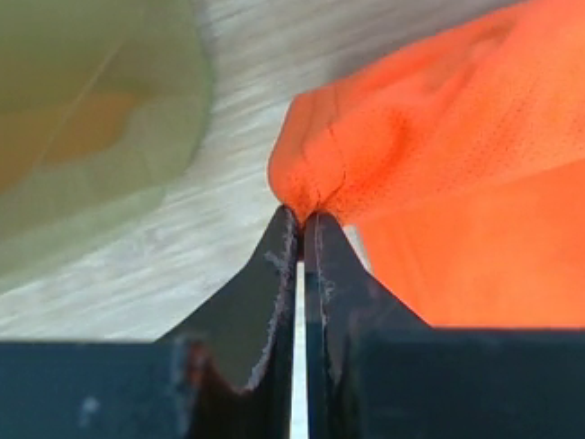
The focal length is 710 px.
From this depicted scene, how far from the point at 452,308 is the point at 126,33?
0.477 ft

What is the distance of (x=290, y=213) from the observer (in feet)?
0.49

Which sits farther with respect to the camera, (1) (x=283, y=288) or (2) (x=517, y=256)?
(2) (x=517, y=256)

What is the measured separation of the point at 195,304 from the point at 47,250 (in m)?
0.11

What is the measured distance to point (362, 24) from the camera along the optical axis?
9.84 inches

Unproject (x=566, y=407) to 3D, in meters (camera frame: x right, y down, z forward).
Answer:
(0.013, 0.009, 0.033)

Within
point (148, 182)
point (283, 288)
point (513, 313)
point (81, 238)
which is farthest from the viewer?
point (513, 313)

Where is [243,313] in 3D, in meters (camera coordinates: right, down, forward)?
(-0.006, 0.012, 0.094)

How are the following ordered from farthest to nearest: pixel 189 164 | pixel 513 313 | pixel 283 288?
pixel 189 164, pixel 513 313, pixel 283 288

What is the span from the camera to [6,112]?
0.437 feet

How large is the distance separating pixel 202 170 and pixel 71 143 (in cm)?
11.1

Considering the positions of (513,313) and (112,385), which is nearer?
(112,385)

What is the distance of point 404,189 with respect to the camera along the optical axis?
156mm

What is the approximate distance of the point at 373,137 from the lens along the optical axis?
0.520 ft

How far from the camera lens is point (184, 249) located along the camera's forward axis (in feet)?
0.92

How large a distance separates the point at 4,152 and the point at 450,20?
0.16 metres

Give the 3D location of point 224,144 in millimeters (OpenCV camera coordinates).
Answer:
(-26, -29, 270)

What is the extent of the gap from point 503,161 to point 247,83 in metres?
0.13

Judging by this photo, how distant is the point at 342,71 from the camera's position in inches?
10.00

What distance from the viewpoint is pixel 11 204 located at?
5.82 inches

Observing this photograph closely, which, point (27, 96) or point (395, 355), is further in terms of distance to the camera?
point (27, 96)

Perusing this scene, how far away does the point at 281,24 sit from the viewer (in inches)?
10.13

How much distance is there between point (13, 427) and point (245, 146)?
23.7 cm
